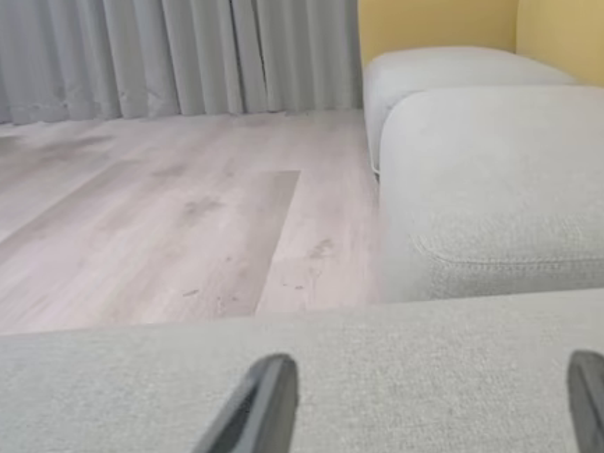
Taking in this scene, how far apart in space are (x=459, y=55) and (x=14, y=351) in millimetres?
2105

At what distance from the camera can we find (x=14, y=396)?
1.216 ft

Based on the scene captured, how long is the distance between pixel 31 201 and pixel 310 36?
1.860m

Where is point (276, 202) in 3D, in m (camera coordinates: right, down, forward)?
(-0.068, -0.066, 2.091)

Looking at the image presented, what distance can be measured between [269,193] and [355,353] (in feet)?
6.032

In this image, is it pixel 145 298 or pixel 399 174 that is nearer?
pixel 399 174

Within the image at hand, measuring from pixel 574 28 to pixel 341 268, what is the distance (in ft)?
3.517

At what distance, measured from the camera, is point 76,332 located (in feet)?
1.518

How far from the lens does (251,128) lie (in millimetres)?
3269

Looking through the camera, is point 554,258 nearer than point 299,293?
Yes

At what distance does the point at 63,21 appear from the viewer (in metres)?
3.756

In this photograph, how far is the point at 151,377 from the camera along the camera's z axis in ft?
1.214

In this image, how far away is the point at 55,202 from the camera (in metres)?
2.261

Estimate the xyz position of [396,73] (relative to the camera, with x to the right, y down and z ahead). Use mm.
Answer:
(291, -461, 2123)

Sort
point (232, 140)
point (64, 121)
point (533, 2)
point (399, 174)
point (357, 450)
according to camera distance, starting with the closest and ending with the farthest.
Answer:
1. point (357, 450)
2. point (399, 174)
3. point (533, 2)
4. point (232, 140)
5. point (64, 121)

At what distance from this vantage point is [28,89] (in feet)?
12.631

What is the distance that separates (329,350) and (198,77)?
3.544 metres

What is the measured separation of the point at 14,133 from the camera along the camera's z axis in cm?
362.0

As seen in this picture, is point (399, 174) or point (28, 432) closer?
point (28, 432)

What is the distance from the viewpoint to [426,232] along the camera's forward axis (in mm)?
687

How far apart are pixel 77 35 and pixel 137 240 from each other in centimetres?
226.4

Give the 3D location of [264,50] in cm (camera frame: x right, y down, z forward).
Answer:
(-17.3, -88.6, 371.6)

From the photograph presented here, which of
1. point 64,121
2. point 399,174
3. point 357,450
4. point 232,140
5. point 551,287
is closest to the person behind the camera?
point 357,450
